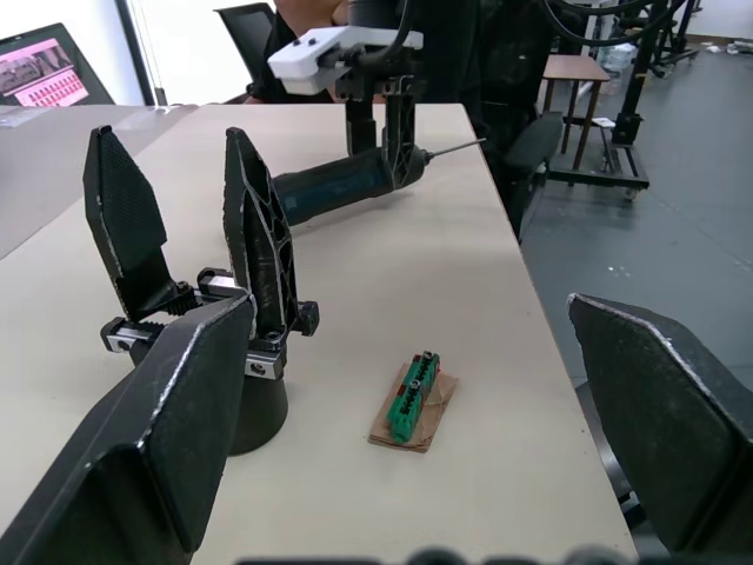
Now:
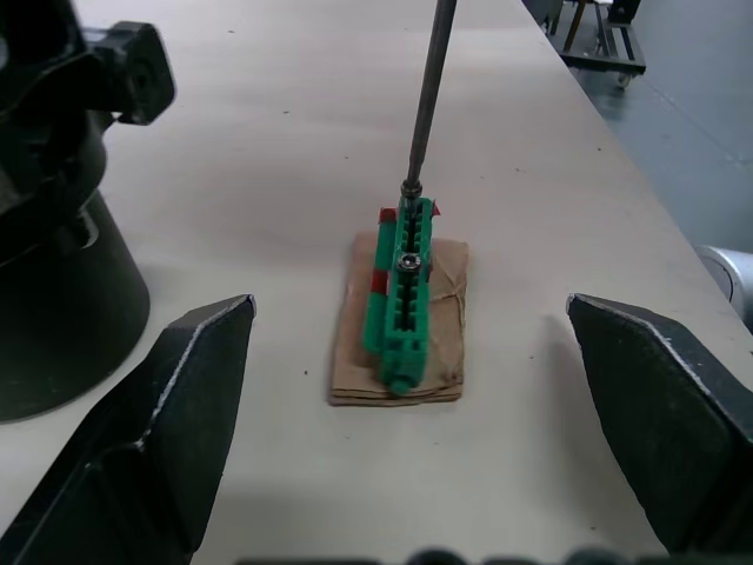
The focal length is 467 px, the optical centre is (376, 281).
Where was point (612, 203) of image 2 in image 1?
[530, 348]
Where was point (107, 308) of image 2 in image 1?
[277, 404]
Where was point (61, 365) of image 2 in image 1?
[258, 429]
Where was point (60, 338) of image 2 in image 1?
[262, 417]
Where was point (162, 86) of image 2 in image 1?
[316, 321]
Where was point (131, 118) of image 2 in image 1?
[307, 335]
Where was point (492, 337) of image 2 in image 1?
[453, 422]
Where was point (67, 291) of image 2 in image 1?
[269, 397]
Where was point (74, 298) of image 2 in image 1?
[270, 400]
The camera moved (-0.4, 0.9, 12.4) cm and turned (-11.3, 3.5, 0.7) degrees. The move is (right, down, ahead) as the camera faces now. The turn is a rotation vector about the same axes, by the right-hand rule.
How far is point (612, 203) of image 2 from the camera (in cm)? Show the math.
Match in image 1: (530, 348)
Lens distortion: small
With the camera's turn undone = (530, 348) rotated by (11.3, -3.5, -0.7) degrees = (498, 253)
Parallax in x = 498 - 612 = -114 px
Pixels from centre = 498 - 376 = 122 px
Depth = (focal length * move right - pixels from centre * move ahead) / parallax = (467 * (-0.4) - 122 * 12.4) / (-114) = (-186.8 - 1512.8) / (-114) = -1699.6 / (-114) = 14.9 cm
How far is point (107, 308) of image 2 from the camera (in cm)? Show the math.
Match in image 1: (277, 404)
Lens distortion: small
With the camera's turn undone = (277, 404) rotated by (11.3, -3.5, -0.7) degrees = (251, 312)
Parallax in x = 251 - 107 = 144 px
Pixels from centre = 251 - 376 = -125 px
Depth = (focal length * move right - pixels from centre * move ahead) / parallax = (467 * (-0.4) - (-125) * 12.4) / 144 = (-186.8 - (-1550)) / 144 = 1363.2 / 144 = 9.5 cm
